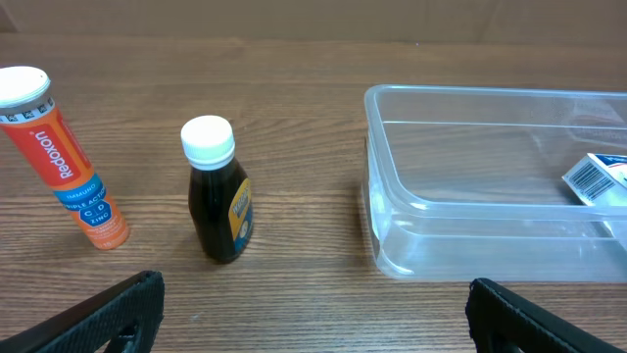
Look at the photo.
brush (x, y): not in the image
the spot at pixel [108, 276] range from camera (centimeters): 23.6
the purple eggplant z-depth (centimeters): no purple eggplant in this image
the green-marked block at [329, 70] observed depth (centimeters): not found
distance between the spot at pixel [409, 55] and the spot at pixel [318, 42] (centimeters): 15.8
